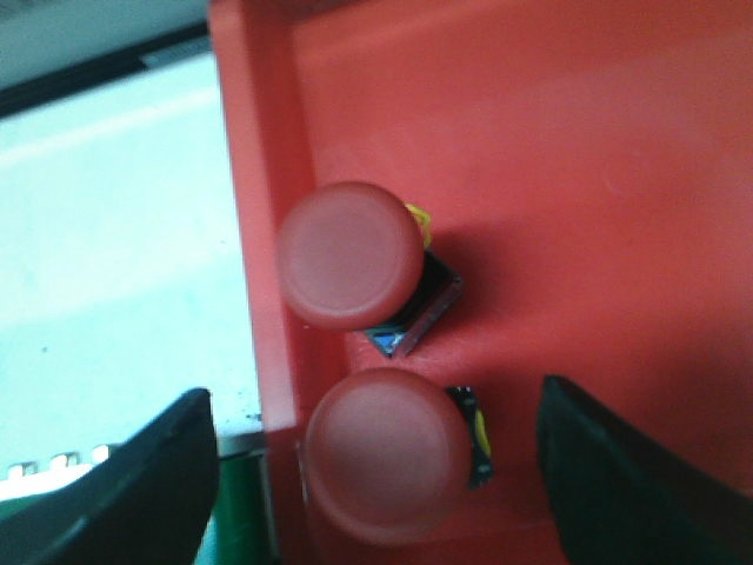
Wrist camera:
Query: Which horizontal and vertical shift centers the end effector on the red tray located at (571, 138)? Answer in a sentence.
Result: The alignment correction needed for the red tray in the end effector's frame is 7.0 cm to the right and 4.0 cm up.
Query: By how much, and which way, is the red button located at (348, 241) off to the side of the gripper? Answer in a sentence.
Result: The off-center distance of the red button located at (348, 241) from the gripper centerline is 0.9 cm to the left.
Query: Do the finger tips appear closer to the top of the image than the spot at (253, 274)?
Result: No.
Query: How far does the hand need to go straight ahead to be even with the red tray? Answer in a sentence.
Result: The fingertips would draw level with the red tray after a forward move of 12.3 cm.
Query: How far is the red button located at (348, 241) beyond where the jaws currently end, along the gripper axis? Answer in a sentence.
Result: Moving straight along its axis, the tool tip reaches the level of the red button located at (348, 241) after 3.8 cm.
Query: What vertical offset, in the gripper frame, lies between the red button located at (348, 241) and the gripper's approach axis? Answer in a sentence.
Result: Looking through the wrist camera, the vertical separation between the gripper's forward line and the red button located at (348, 241) is 2.7 cm up.
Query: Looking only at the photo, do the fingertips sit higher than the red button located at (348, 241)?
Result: No.
